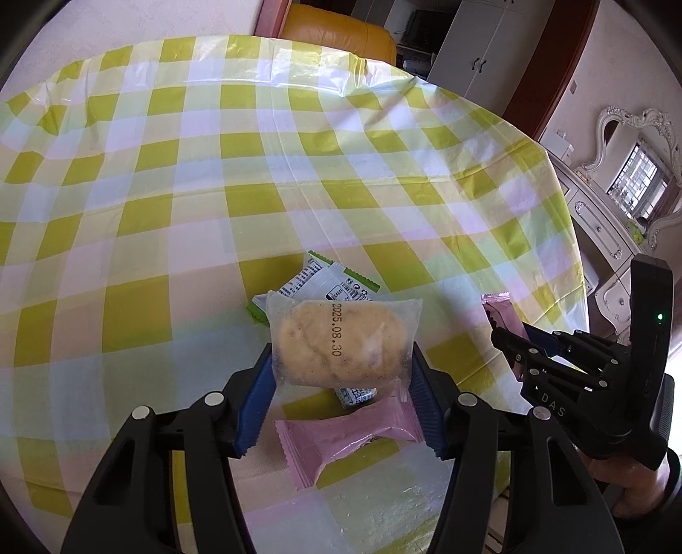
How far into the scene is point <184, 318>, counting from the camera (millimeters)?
Maybe 150mm.
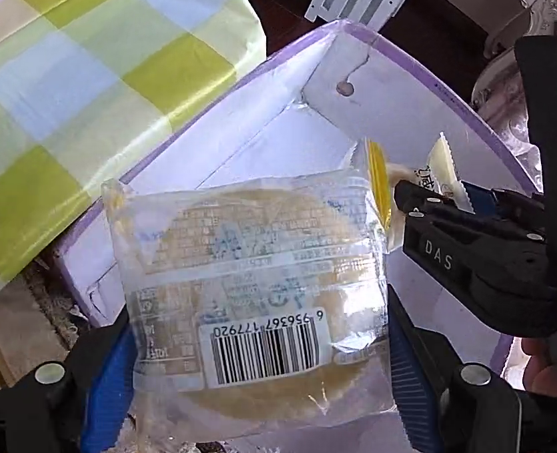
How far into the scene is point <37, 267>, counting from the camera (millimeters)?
Maybe 194mm.
